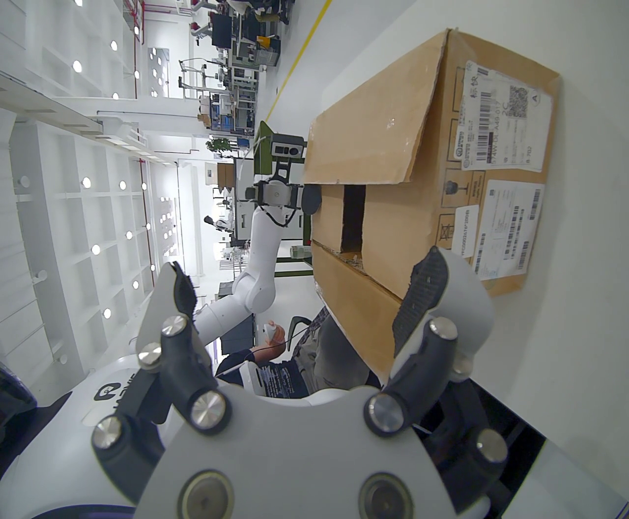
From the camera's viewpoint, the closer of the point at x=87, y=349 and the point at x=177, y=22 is the point at x=87, y=349.
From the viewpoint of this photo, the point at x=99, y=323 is 4.85 m away.
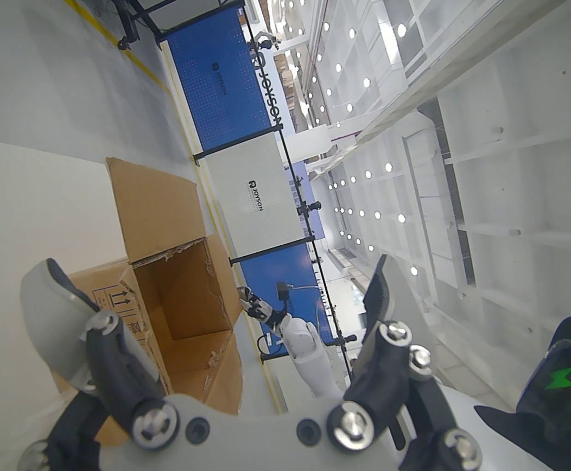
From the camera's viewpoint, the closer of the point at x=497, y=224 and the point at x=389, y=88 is the point at x=497, y=224.
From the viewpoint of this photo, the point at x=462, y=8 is 3.64 m away.
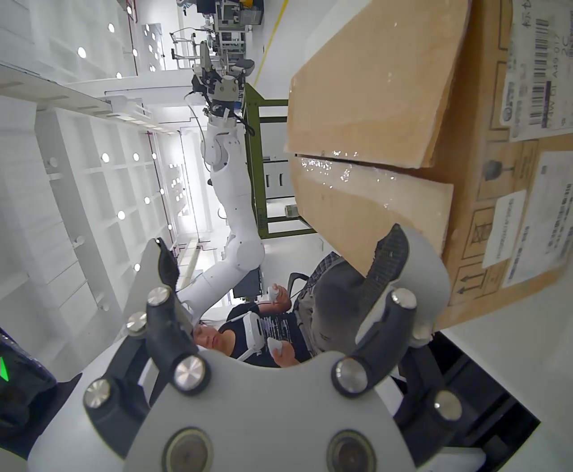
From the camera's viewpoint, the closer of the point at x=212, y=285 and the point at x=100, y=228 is the point at x=212, y=285.
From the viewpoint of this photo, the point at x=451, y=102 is 0.11 m away.
